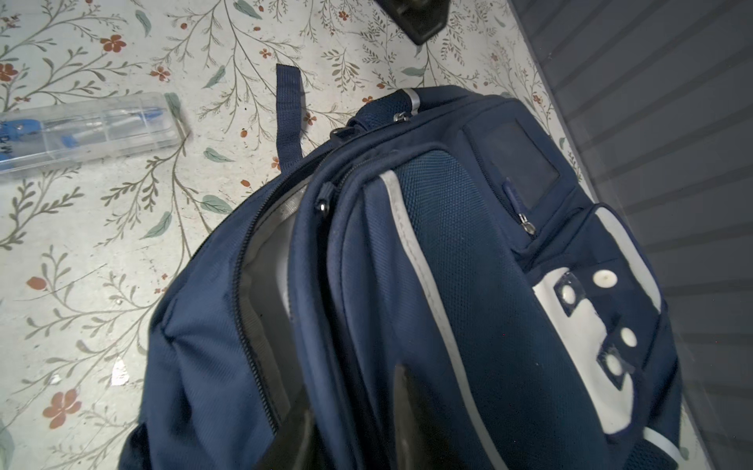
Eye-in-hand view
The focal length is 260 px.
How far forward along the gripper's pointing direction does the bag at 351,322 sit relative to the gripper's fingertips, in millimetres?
around 6 millimetres
